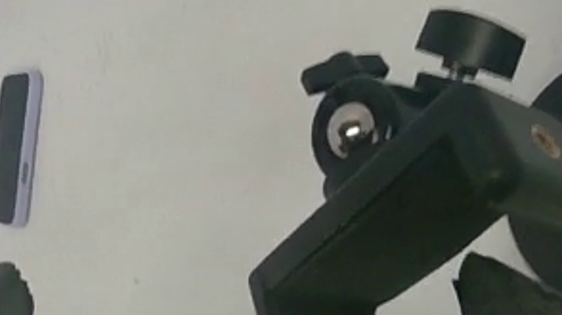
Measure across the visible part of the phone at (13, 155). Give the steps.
True span ≈ 14.7 cm
Endpoints: (6, 223), (23, 71)
Span in pixels = √((23 − 6)² + (223 − 71)²) = 153 px
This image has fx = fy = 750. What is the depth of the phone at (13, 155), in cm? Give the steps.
Depth = focal length × true span ÷ span in pixels = 750 × 14.7 ÷ 153 = 72.1 cm
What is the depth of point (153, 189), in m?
0.55
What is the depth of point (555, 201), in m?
0.13
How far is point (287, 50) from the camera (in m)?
0.46
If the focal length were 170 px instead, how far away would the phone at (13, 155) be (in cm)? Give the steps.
Depth = focal length × true span ÷ span in pixels = 170 × 14.7 ÷ 153 = 16.3 cm
